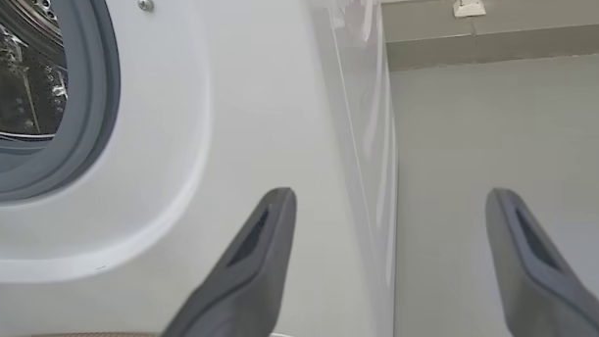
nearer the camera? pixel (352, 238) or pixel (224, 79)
Pixel (224, 79).
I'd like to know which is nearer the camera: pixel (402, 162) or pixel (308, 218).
Pixel (308, 218).
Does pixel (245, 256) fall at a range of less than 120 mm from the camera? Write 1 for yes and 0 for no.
1
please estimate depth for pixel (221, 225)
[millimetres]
369 mm.
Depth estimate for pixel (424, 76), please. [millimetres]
995 mm.
